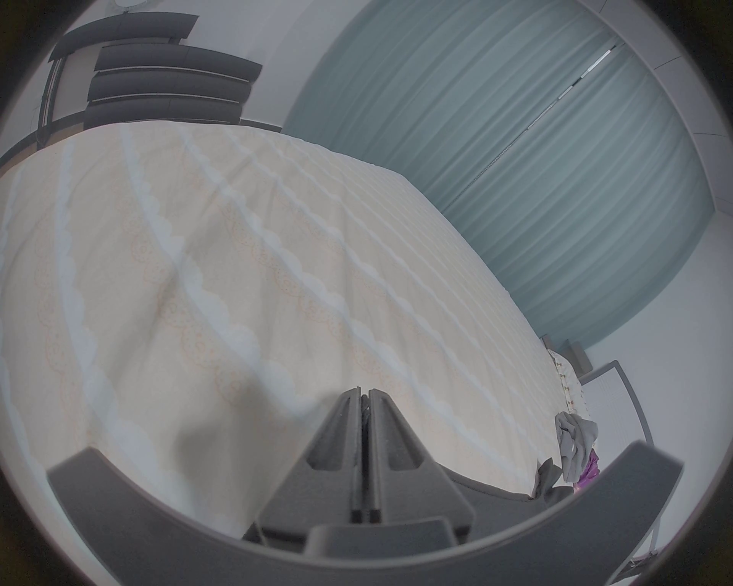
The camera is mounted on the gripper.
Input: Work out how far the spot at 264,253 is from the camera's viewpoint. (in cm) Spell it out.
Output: Fifteen centimetres
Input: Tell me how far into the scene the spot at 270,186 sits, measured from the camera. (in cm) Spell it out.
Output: Twenty centimetres
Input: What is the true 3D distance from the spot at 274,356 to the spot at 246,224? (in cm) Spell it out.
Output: Twelve centimetres
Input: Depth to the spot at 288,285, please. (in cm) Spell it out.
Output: Fourteen centimetres
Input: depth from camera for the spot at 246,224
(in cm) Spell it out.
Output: Fifteen centimetres
